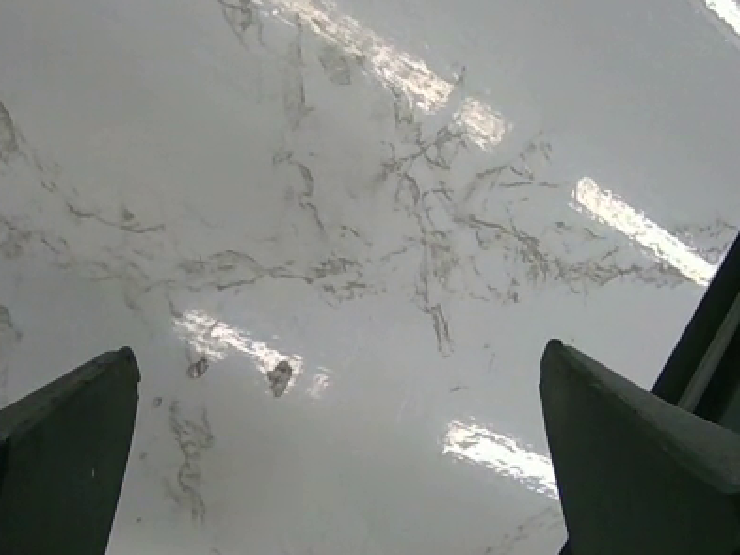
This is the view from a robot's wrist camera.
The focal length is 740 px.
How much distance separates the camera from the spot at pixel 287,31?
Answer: 19.6 centimetres.
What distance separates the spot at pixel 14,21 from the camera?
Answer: 17.0 centimetres.
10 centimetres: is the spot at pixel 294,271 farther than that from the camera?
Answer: Yes.
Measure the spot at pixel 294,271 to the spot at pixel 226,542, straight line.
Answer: 8.7 centimetres.
